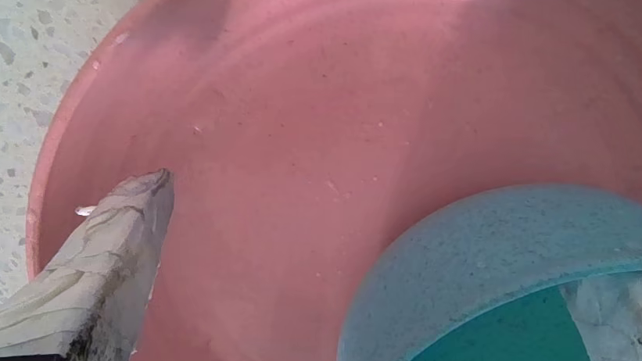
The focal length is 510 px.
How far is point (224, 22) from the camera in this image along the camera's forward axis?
0.12 m

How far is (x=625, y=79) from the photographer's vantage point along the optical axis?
0.13 meters

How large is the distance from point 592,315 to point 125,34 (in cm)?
11.3

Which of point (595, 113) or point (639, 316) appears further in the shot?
point (595, 113)

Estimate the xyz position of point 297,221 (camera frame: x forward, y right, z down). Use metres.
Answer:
(0.149, -0.007, 0.012)

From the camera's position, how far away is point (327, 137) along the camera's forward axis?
140mm

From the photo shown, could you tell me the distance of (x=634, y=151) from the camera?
0.14 metres

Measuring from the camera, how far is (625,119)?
0.14m

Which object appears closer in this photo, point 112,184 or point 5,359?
point 5,359

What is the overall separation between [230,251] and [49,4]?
8.0 cm

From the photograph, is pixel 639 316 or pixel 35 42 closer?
pixel 639 316

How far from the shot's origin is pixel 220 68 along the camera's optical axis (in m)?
0.13

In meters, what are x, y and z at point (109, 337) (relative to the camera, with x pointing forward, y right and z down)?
(0.086, -0.037, 0.027)

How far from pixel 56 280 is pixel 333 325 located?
9.7 centimetres

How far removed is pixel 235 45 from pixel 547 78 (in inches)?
3.14

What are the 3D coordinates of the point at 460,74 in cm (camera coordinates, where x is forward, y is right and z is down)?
(13.4, 3.6, -2.7)

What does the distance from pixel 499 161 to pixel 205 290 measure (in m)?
0.10

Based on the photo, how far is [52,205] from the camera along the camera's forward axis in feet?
0.40

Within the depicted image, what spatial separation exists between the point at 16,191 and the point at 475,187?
135 mm

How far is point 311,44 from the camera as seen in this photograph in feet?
0.43

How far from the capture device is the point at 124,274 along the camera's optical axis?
0.306ft
